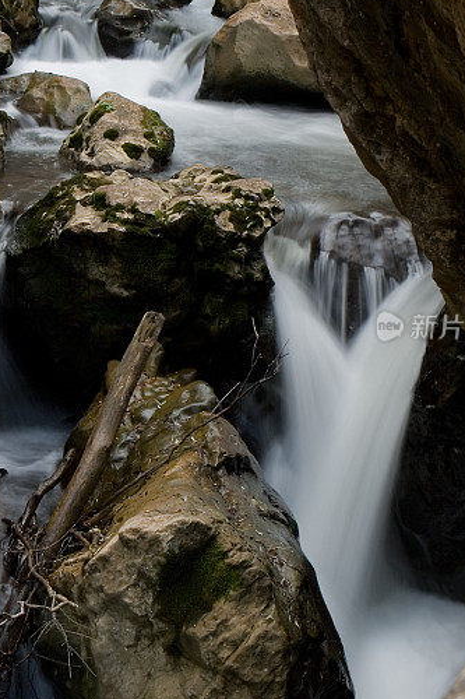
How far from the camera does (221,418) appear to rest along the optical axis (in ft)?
16.9

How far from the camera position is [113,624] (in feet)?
13.9

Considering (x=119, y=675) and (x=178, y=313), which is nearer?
(x=119, y=675)

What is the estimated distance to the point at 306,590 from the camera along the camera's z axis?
454cm

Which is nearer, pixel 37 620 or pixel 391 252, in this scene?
pixel 37 620

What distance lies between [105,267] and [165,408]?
125 centimetres

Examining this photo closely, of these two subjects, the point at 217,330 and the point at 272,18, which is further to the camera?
the point at 272,18

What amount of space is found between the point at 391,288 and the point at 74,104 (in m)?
4.62

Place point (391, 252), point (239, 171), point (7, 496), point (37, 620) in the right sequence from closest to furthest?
point (37, 620)
point (7, 496)
point (391, 252)
point (239, 171)

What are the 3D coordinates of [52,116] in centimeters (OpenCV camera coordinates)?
(-187, -241, 947)

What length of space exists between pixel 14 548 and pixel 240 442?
1343 millimetres

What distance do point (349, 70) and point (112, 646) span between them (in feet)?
9.34

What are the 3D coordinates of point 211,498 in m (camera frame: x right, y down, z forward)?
(-0.10, 0.74, 4.60)

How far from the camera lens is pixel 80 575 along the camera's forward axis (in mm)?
4315

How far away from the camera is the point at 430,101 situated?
3781 millimetres

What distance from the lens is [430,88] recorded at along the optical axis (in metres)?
3.71

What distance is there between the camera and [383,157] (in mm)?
4332

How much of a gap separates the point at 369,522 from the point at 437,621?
718mm

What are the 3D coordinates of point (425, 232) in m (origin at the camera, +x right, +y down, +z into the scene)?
(0.91, -0.55, 4.33)

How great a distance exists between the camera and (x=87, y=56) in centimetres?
1136

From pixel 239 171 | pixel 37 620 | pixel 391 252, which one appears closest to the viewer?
pixel 37 620

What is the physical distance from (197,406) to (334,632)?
4.75 feet

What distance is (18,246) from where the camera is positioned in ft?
21.1
